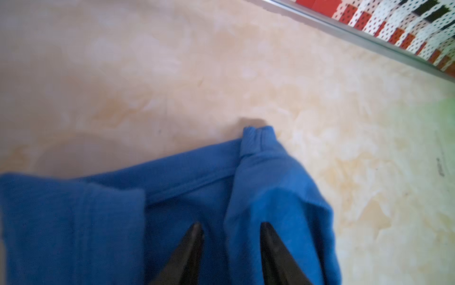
Suppose you drive the end effector forward by 20mm. Would you still come up short of the shoulder strap at column 256, row 138?
=> yes
Which direction, left or right, aligns the end effector with the shoulder strap at column 256, row 138?
=> right
What vertical jog, in the gripper's own frame, puts the fingertips in line with the shoulder strap at column 256, row 138 in mm?
=> up: 35mm
